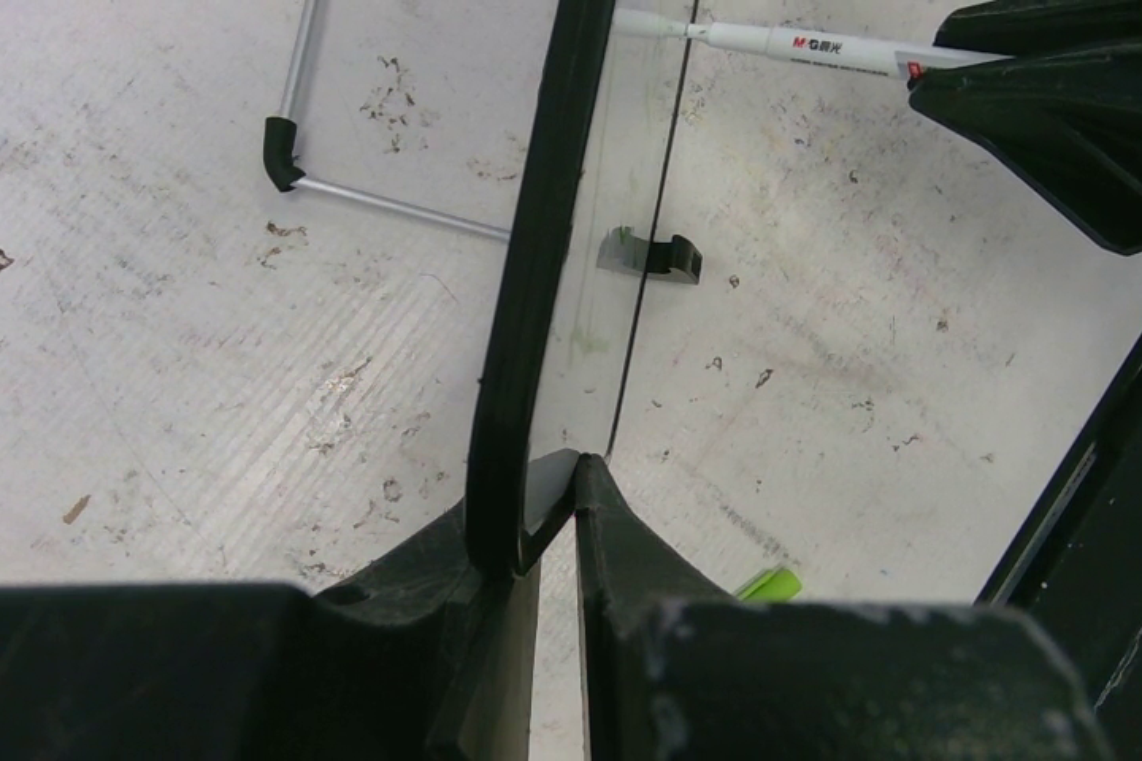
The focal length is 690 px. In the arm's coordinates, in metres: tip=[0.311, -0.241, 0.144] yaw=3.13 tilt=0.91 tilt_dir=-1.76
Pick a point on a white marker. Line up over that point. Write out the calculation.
White marker: at (835, 51)
Going straight down, the gripper lands at: (553, 467)
Gap right in the picture: about 0.097 m
Gap up in the picture: about 0.122 m
Picture right, in the arm's axes = (cos(yaw), sin(yaw)) = (cos(3.13), sin(3.13)) = (-1.000, 0.012)
Picture up, in the arm's axes = (-sin(yaw), cos(yaw)) = (-0.012, -1.000)
Move = gap right * picture right + gap up * picture up = 0.097 * (-1.000, 0.012) + 0.122 * (-0.012, -1.000) = (-0.098, -0.121) m
Target = tip + move = (0.311, -0.241) + (-0.098, -0.121) = (0.213, -0.362) m
Distance to move = sqrt((-0.098)^2 + (-0.121)^2) = 0.156 m
Already lined up (within 0.02 m)? 0.156 >= 0.02, so no
